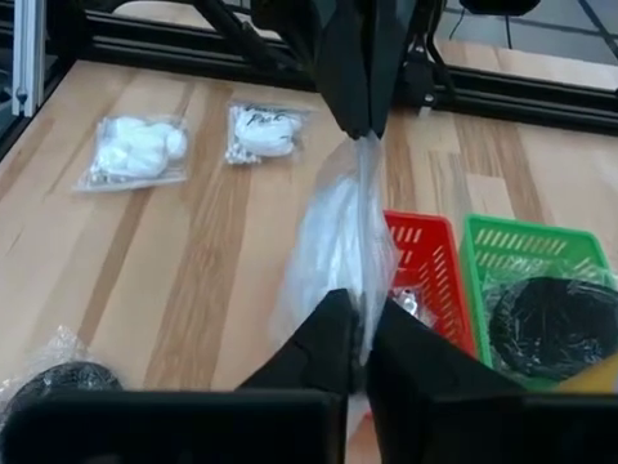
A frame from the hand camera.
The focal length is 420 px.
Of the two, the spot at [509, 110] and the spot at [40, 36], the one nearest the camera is the spot at [40, 36].
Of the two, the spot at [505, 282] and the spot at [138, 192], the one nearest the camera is the spot at [505, 282].
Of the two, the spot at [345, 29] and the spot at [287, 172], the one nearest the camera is the spot at [345, 29].
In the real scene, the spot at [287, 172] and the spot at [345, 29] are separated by 29 cm, point to point.
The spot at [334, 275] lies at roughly 11 cm from the camera.
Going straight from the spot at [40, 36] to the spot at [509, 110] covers 53 cm.
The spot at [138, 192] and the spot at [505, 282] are 33 cm apart.
